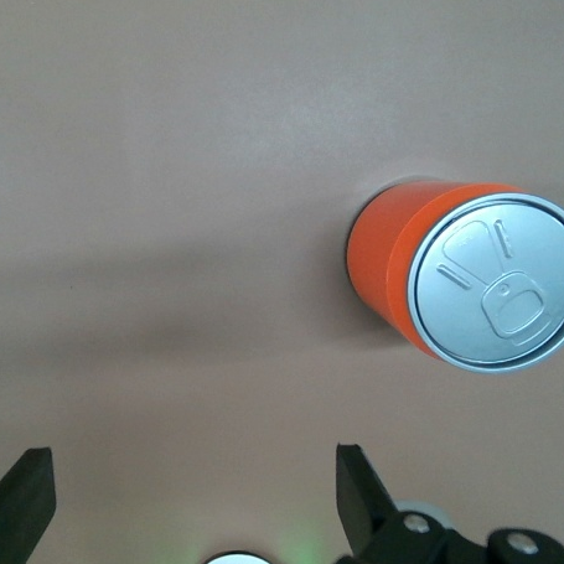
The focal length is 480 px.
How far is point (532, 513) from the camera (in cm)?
69.4
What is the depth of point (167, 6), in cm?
56.2
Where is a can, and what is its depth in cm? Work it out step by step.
Pixel: (479, 270)
Edges: (432, 356), (506, 185)
Size in pixels = √((506 - 432)² + (356 - 185)²) = 186 px
Actual size ≈ 16.5 cm
Distance from the camera = focal length · actual size / size in pixels = 480 · 16.5 / 186 = 42.6 cm
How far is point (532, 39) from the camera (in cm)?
56.3
